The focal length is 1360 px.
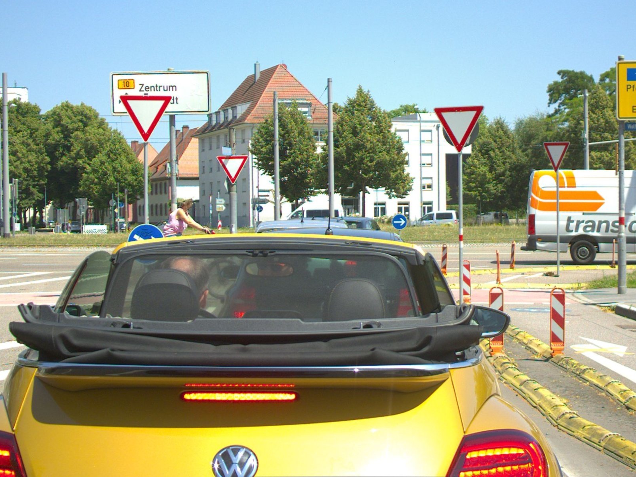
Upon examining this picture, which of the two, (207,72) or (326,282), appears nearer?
(326,282)

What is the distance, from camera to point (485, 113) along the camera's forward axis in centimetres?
2137

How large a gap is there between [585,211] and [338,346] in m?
34.7

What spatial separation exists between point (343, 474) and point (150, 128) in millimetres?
18392

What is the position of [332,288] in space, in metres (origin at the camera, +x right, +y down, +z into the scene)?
(0.05, 0.17, 4.64)

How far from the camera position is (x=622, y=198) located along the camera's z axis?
37621 millimetres

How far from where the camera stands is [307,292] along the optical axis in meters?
4.65

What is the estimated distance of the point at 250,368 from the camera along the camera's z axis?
364cm

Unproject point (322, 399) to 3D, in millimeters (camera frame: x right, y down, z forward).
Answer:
(11, 395, 3374)

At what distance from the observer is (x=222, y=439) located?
3406mm

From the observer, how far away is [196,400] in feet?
11.0

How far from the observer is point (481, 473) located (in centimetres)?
351

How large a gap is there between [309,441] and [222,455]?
0.22 m

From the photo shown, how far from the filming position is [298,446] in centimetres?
341

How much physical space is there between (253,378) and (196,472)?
1.12 feet

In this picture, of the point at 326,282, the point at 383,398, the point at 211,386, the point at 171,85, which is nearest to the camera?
the point at 383,398

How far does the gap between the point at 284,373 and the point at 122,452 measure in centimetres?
49

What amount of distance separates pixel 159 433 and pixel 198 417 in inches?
5.0

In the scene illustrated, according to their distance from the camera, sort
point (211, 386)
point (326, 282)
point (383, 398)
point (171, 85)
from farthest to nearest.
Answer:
point (171, 85), point (326, 282), point (211, 386), point (383, 398)

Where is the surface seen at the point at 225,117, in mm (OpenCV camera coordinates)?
(-1750, -2283, 25761)

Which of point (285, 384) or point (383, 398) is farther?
point (285, 384)

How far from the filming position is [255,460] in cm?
338

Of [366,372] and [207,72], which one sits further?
[207,72]
